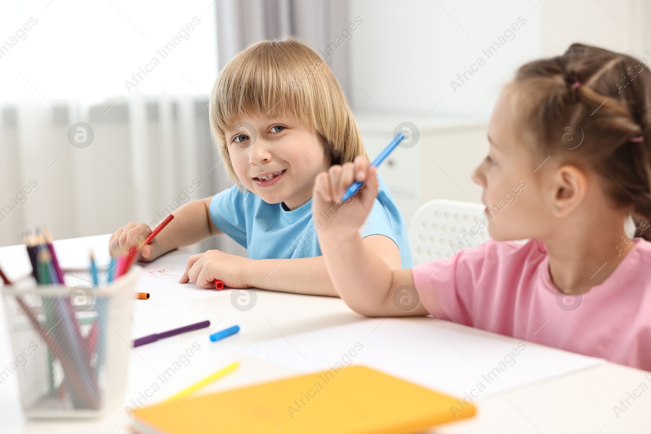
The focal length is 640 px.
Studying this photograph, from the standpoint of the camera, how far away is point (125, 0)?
231 cm

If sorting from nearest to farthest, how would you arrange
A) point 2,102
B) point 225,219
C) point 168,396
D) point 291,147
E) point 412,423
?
1. point 412,423
2. point 168,396
3. point 291,147
4. point 225,219
5. point 2,102

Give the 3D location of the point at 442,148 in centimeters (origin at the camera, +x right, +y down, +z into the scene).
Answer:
(40, -23, 221)

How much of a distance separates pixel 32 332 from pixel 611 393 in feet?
1.56

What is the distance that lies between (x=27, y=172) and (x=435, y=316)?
6.08 feet

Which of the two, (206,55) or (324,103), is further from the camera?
(206,55)

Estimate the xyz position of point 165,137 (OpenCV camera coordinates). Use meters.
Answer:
(-0.62, -0.31, 2.49)

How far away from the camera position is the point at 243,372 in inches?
24.0

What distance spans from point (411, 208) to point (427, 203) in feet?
2.93

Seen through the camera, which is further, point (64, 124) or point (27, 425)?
point (64, 124)

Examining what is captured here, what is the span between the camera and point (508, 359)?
2.06ft

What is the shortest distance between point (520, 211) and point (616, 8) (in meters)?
1.74

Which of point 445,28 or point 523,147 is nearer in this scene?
point 523,147

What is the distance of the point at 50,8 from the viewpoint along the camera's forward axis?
218 centimetres

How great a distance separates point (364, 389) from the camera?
52cm

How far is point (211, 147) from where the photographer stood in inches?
103

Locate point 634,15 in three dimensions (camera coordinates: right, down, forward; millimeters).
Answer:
(1023, -668, 2139)

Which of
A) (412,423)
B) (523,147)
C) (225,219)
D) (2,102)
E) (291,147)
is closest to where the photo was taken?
(412,423)

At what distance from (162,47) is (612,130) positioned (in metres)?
2.02

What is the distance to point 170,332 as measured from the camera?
73cm

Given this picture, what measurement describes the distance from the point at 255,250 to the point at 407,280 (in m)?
0.50

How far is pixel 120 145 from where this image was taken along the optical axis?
7.98 ft

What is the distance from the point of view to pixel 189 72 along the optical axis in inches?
98.2
